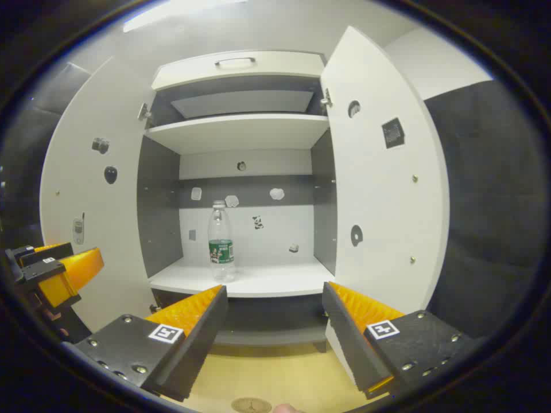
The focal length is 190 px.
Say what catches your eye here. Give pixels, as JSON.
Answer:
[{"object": "round coaster", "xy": [251, 405]}]

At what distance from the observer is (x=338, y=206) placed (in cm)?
37.1

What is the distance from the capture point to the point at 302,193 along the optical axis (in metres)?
0.659

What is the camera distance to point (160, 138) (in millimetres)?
434

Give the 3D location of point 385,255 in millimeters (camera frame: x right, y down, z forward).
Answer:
(151, 74, 208)

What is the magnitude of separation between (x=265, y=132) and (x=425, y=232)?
0.483m

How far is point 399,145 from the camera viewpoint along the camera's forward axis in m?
0.170

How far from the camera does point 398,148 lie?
0.569 ft

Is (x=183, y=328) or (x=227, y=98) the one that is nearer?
(x=183, y=328)

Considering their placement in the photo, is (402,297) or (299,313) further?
(299,313)

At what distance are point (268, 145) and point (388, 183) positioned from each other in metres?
0.488

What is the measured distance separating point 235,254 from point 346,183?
475 mm

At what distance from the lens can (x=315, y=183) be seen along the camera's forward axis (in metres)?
0.614

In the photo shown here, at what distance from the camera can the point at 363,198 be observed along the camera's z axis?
0.893 ft

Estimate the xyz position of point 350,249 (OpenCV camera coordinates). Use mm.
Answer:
(143, 92, 318)

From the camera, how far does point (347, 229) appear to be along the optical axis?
33.3 cm

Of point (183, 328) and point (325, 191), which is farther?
point (325, 191)

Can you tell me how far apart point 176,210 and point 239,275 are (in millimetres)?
353
